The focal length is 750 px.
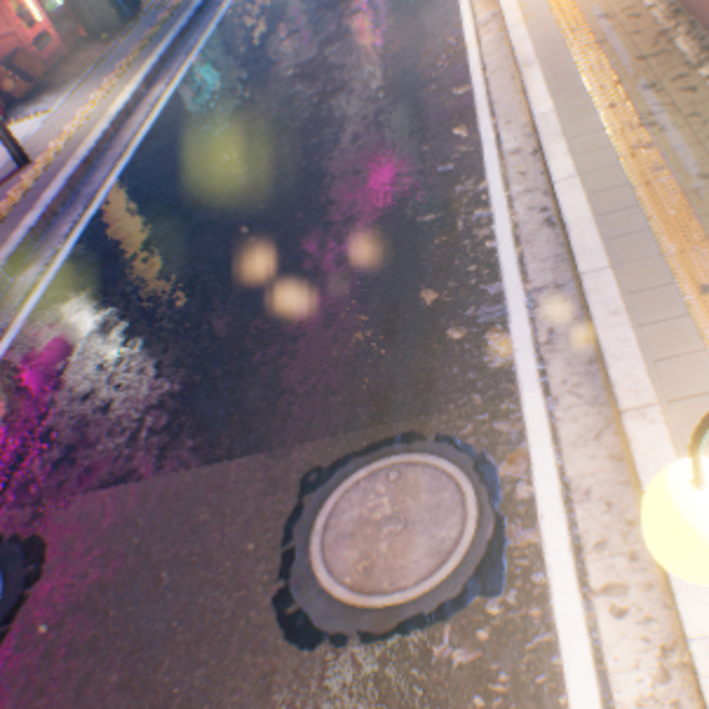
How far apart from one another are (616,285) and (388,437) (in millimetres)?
1902

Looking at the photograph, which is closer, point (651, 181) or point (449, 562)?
point (449, 562)

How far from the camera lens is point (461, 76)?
9268mm

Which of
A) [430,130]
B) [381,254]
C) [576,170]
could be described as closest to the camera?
[576,170]

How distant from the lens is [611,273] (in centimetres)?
517

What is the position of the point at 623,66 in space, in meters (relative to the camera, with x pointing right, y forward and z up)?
(2.84, 7.46, 3.04)

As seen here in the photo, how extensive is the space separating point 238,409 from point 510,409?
2.17 metres

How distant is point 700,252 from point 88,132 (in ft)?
32.5

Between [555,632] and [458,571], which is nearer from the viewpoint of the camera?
[555,632]

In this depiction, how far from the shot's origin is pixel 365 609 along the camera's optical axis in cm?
425

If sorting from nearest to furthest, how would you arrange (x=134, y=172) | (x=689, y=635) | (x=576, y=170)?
(x=689, y=635)
(x=576, y=170)
(x=134, y=172)

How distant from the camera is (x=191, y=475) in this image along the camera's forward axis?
220 inches

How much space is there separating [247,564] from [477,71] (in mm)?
6926

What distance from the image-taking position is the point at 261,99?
11.1 m

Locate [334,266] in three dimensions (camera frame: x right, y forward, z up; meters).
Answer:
(-0.16, 6.97, 0.83)

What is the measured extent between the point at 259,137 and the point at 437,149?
3020 mm

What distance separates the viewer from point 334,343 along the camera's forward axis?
6108mm

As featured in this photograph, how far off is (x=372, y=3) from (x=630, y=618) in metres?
12.1

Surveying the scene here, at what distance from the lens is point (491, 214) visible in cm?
667

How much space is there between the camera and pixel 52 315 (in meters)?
8.21

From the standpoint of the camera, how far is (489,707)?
11.8 ft

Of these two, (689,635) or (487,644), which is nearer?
(689,635)

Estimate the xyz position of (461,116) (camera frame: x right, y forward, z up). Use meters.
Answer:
(1.25, 8.41, 2.76)
